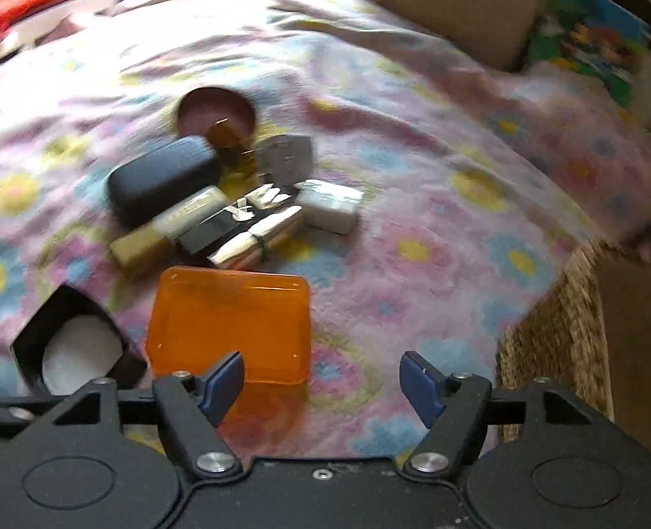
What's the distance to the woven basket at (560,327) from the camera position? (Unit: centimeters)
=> 14.1 cm
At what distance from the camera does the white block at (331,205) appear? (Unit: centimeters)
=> 25.1 cm
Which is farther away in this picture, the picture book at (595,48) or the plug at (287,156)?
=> The picture book
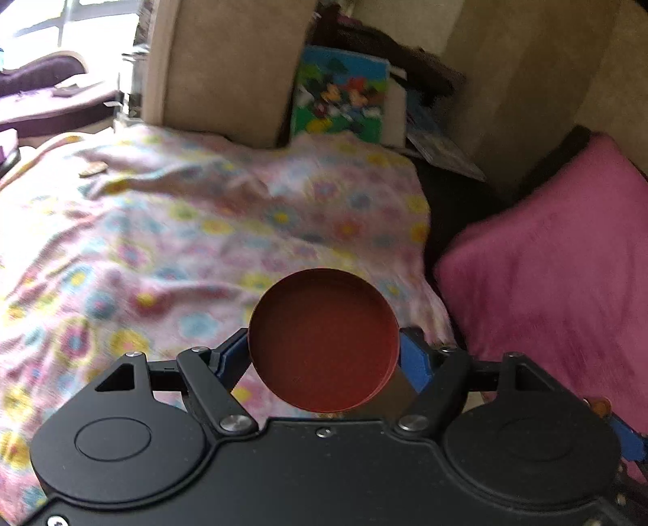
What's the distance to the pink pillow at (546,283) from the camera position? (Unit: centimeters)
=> 40.7 cm
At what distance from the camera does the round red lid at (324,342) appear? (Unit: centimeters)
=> 14.2 cm
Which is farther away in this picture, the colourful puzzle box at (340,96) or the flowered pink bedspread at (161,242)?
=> The colourful puzzle box
